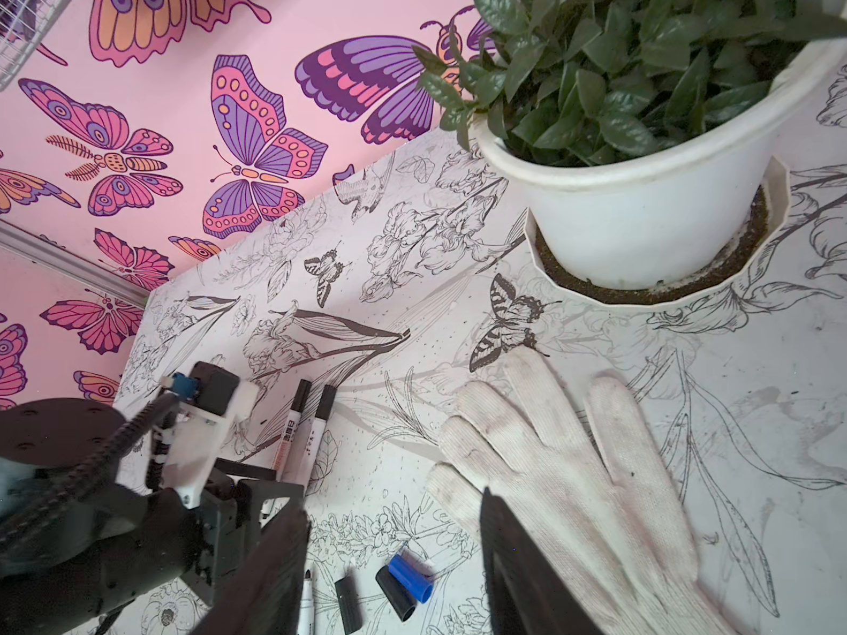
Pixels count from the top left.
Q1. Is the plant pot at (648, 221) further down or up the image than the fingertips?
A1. up

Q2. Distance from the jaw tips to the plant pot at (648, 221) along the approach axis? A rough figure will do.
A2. 5 in

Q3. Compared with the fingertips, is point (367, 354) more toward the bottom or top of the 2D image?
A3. top

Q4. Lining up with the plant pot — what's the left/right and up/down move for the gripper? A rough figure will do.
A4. right by 6 in / up by 2 in

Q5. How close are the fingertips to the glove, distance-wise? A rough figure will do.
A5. 8 in

